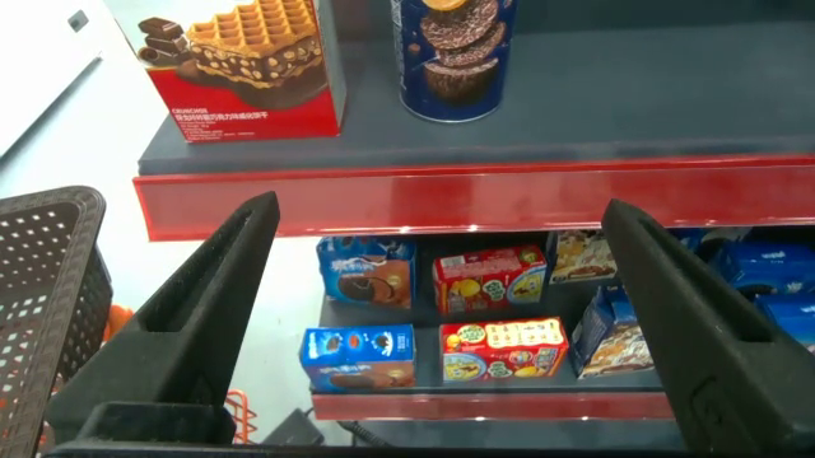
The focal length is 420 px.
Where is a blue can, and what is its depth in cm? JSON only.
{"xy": [451, 32], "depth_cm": 21.7}
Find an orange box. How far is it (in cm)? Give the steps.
Location: (502, 349)
Opposite edges: (442, 353), (568, 345)
Span in pixels = sqrt((568 - 442)^2 + (353 - 345)^2) = 126 px
Actual span ≈ 14.8 cm
Distance from the camera = focal length * actual span / span in pixels = 420 * 14.8 / 126 = 49.3 cm
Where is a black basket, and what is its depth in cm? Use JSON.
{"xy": [35, 274], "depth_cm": 34.5}
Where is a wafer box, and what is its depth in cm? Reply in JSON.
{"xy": [238, 56], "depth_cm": 21.8}
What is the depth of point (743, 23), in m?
0.309
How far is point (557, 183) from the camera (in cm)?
23.5
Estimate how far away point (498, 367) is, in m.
0.517
